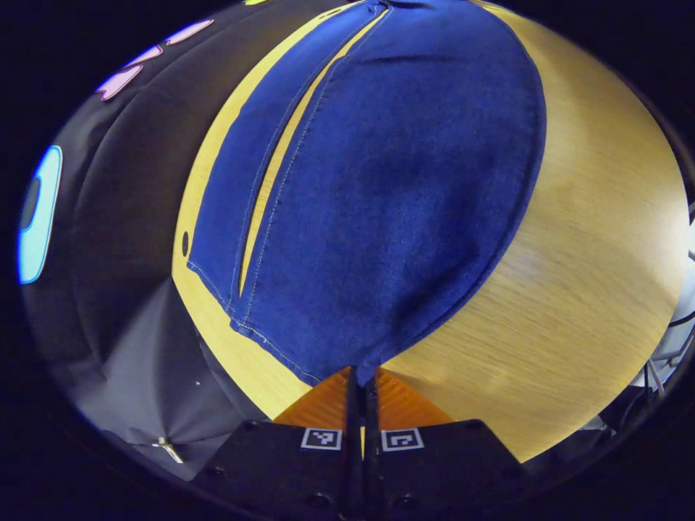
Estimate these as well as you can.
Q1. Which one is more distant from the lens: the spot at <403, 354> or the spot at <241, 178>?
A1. The spot at <241, 178>

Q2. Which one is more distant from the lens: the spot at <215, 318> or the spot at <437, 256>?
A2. The spot at <215, 318>

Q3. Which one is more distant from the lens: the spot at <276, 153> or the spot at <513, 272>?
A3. The spot at <276, 153>

